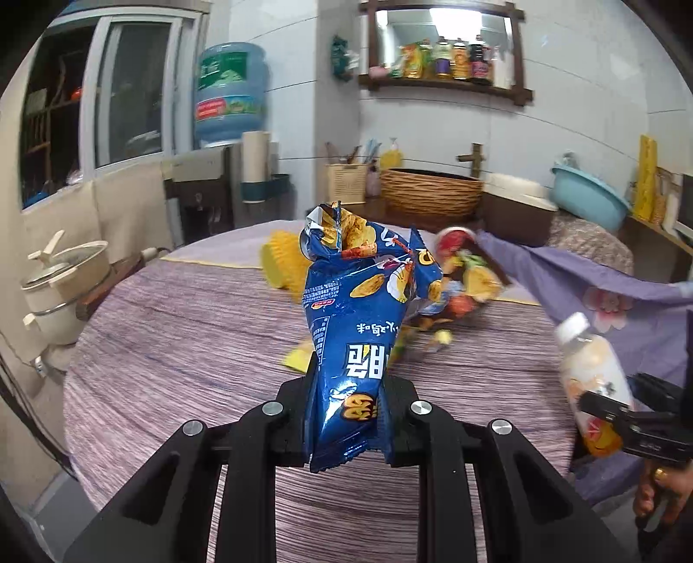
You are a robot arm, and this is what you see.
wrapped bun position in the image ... Wrapped bun not found.
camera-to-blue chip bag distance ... 105mm.
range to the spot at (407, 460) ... 62mm.
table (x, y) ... (182, 347)
